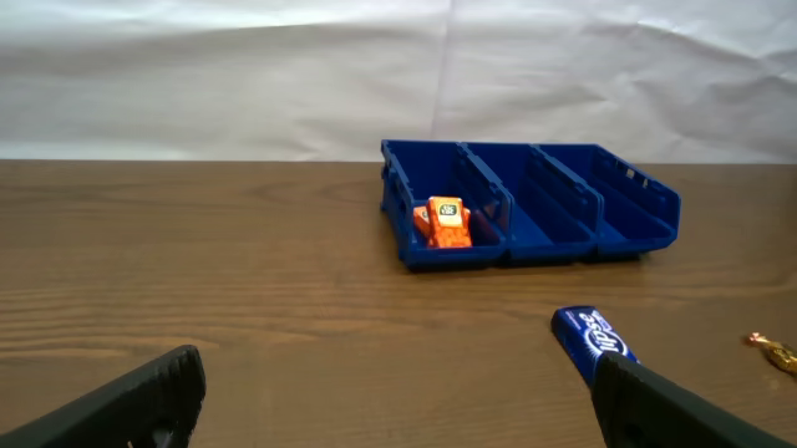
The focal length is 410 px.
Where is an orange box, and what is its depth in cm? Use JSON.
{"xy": [450, 219], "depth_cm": 40.9}
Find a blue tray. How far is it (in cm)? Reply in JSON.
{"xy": [563, 203], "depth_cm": 45.1}
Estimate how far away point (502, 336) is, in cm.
34.0
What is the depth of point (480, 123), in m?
0.629
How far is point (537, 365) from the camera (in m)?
0.317
